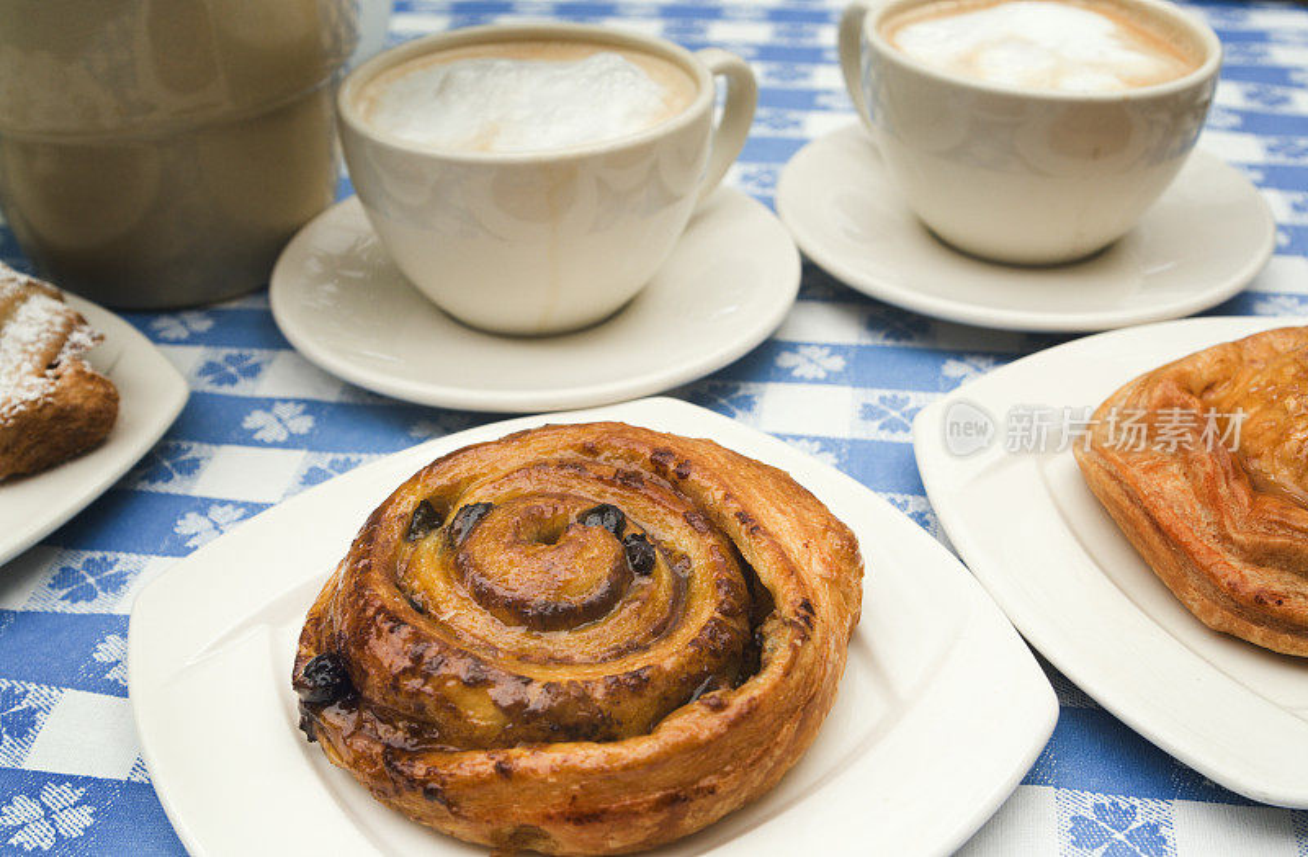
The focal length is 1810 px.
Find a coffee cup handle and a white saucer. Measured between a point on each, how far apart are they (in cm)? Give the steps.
Coffee cup handle: pixel (731, 115), depth ≈ 58.6 cm
White saucer: pixel (545, 370), depth ≈ 53.6 cm
Gap across the image ≈ 10.2 cm
Depth gap = 58.6 − 53.6 = 5.0 cm
Distance = √(gap across the image² + depth gap²) = √(10.2² + 5.0²) = 11.4 cm
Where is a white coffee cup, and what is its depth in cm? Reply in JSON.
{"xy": [545, 198], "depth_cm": 50.8}
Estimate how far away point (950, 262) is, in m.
0.59
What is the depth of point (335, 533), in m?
0.46
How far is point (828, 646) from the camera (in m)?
0.41
